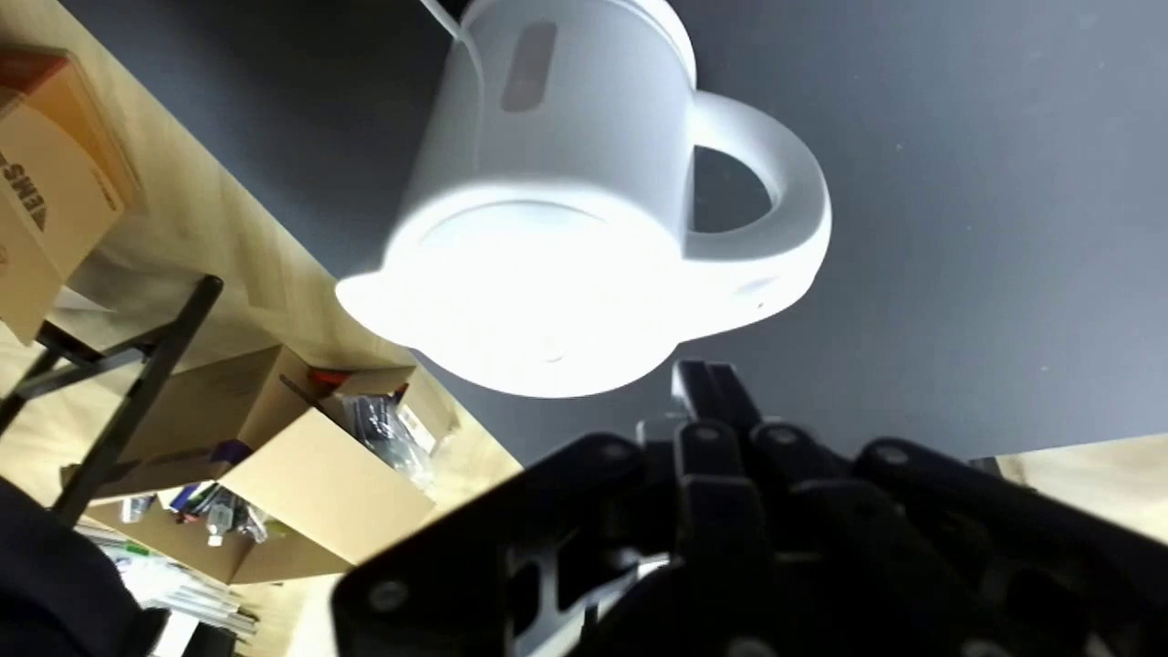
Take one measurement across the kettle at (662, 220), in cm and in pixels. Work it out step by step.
Real size ≈ 16.2 cm
Edge pixels: (421, 148), (819, 267)
Apparent size = √((819 - 421)² + (267 - 148)²) = 415 px
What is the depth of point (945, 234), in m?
0.44
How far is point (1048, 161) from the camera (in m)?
0.40
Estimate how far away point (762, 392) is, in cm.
59.2
